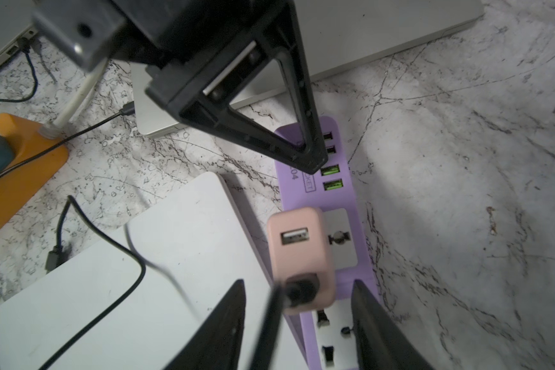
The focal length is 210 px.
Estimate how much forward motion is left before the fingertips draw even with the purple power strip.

2.5 in

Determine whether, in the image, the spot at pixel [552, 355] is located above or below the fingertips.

below

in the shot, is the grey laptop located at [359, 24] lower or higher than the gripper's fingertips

higher

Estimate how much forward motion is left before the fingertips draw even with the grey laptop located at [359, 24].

6.1 in

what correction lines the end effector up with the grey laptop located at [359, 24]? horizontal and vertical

right by 1.9 in, up by 4.4 in

